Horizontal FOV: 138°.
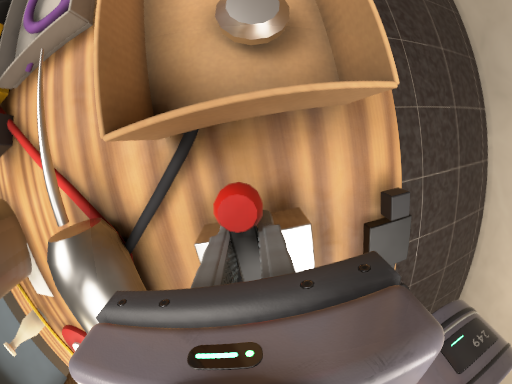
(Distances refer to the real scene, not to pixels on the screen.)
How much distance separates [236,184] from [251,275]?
0.064 m

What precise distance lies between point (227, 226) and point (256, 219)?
0.72 inches

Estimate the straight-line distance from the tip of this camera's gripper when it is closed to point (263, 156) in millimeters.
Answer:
78

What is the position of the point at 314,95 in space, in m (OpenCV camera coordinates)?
(0.038, -0.063, 0.125)

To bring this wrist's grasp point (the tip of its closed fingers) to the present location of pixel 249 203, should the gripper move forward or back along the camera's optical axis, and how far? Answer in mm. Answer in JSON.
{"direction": "back", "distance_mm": 59}

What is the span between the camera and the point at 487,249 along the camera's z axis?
1.028 m

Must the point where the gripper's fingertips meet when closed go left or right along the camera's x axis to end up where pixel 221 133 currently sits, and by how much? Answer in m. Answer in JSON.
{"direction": "left", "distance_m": 0.030}

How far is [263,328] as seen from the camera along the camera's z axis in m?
0.048

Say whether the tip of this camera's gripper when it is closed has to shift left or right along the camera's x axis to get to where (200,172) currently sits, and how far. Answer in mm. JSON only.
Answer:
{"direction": "left", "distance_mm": 53}

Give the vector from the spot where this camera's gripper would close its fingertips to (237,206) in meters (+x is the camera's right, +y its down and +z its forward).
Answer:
(-0.004, -0.021, -0.059)

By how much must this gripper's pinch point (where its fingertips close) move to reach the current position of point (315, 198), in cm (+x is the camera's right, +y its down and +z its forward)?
(7.4, -2.2, 5.0)

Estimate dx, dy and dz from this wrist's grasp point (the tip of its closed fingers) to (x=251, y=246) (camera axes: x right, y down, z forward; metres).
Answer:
(0.004, 0.006, -0.048)

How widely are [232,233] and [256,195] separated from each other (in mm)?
29

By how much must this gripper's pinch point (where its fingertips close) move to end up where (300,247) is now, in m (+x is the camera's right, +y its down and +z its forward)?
(0.048, 0.022, 0.006)

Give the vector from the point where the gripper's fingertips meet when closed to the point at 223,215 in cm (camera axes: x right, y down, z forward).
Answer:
(-1.3, -1.6, -5.8)

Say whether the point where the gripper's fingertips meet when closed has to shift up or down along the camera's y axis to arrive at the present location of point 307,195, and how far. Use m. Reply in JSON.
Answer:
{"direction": "up", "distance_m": 0.026}

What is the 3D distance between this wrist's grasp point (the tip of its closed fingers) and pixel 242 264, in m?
0.049

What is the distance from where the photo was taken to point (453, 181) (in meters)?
1.018

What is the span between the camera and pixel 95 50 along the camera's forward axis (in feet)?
0.312

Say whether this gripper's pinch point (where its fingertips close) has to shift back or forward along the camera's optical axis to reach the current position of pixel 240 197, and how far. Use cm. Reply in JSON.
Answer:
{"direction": "back", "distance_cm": 6.0}
